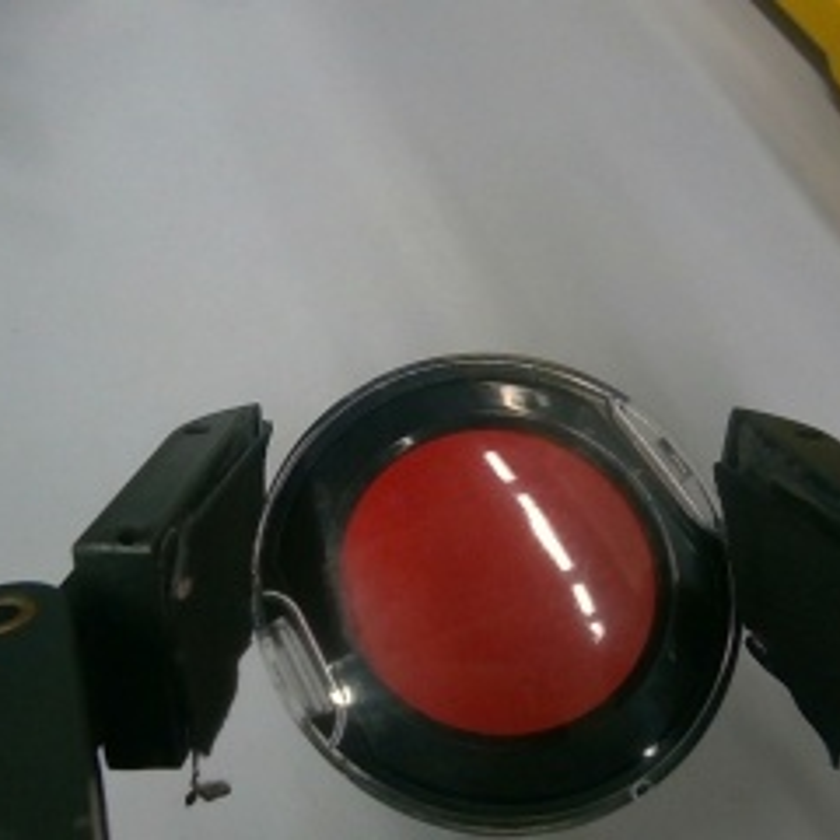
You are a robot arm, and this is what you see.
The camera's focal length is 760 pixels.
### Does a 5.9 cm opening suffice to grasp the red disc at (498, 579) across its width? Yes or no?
Yes

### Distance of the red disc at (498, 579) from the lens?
81 mm

